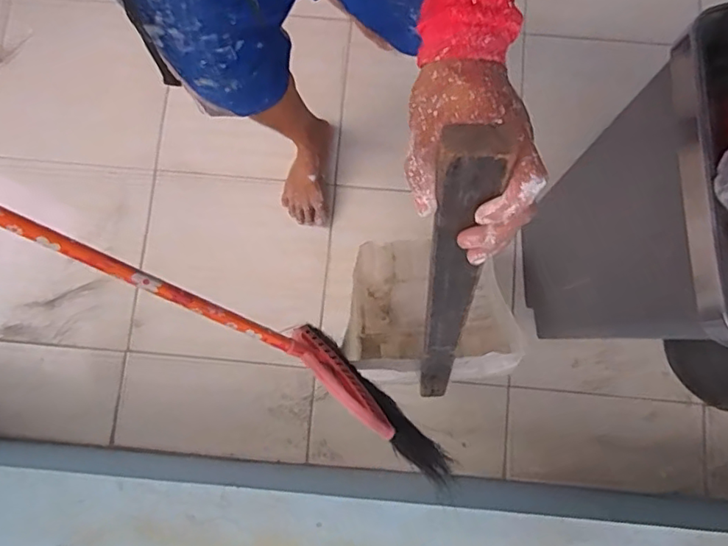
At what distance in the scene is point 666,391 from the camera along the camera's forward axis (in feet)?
3.763

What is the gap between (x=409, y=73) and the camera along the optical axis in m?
1.193

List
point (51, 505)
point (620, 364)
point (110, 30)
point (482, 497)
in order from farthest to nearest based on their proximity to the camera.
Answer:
point (110, 30)
point (620, 364)
point (482, 497)
point (51, 505)

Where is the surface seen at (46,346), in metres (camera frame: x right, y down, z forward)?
(-0.661, 0.154, 1.151)

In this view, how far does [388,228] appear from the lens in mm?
1150

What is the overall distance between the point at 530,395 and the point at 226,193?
2.549 feet

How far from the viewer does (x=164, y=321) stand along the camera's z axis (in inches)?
45.60

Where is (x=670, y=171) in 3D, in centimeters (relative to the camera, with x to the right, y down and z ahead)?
(31.4, -10.4, 57.5)

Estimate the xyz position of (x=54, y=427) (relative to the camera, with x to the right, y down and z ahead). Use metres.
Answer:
(-0.624, 0.310, 1.112)

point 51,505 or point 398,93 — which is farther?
point 398,93

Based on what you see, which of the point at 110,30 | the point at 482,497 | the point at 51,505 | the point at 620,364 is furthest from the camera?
the point at 110,30

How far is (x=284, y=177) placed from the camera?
1215mm

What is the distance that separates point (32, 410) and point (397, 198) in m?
0.854

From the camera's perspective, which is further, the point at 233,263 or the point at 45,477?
the point at 233,263

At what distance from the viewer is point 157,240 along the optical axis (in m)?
1.186

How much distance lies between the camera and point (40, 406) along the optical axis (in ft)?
3.661

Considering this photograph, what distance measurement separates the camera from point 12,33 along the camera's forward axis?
1279 mm

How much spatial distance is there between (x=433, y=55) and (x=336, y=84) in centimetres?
93.0

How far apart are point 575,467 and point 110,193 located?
112.2 cm

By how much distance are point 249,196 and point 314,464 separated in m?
0.583

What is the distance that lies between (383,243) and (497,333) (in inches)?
11.58

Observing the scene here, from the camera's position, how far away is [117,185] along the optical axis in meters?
1.212

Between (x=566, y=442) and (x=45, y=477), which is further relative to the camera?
(x=566, y=442)
